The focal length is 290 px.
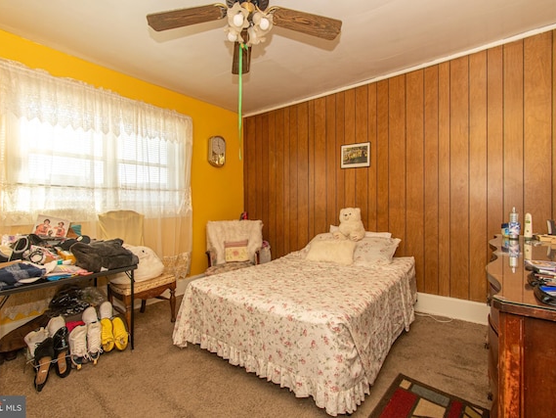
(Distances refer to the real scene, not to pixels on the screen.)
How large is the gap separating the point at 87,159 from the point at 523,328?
11.0 ft

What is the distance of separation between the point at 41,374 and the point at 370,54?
12.1ft

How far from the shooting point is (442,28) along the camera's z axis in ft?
7.94

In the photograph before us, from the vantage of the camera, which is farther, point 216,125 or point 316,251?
point 216,125

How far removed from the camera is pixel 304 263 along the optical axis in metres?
2.92

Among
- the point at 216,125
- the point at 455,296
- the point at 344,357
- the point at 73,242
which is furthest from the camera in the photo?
the point at 216,125

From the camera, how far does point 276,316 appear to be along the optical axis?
1.77 metres

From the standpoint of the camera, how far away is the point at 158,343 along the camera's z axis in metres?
2.43

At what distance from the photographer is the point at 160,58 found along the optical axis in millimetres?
2807

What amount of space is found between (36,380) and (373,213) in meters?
3.32

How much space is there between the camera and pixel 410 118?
125 inches

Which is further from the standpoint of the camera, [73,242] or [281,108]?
[281,108]

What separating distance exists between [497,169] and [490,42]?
3.80ft

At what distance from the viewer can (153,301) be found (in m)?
3.38

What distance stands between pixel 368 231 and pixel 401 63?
185 cm

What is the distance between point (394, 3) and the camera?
81.8 inches

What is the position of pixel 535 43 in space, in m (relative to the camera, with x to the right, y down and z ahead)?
(2.22, -1.42, 2.53)

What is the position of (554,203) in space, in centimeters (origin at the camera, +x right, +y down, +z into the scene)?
(233, -5, 248)

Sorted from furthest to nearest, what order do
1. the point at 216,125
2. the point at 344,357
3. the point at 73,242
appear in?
the point at 216,125
the point at 73,242
the point at 344,357

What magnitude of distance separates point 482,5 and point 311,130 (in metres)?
2.12

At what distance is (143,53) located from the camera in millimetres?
2704

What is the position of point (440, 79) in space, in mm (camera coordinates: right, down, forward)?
(1658, -1320, 2987)

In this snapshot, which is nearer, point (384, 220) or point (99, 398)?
point (99, 398)
